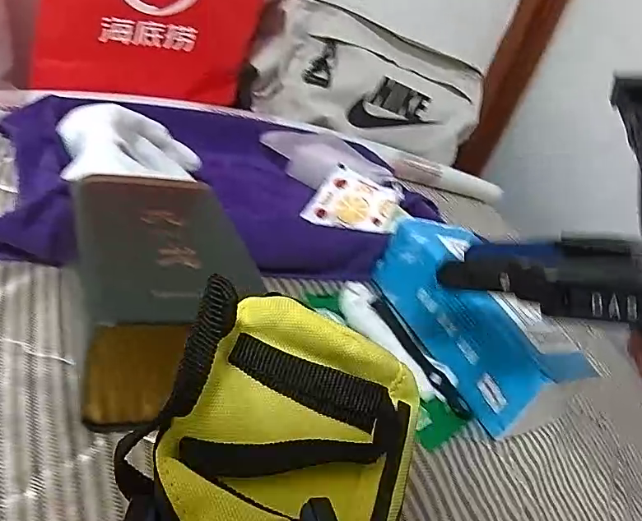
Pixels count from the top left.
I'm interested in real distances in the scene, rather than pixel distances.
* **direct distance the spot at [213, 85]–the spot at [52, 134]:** 26 centimeters
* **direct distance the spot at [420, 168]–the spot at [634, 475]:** 43 centimeters
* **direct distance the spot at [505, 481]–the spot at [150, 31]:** 50 centimeters
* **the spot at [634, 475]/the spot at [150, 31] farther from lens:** The spot at [150, 31]
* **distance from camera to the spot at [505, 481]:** 27 centimeters
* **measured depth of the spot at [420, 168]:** 64 centimeters
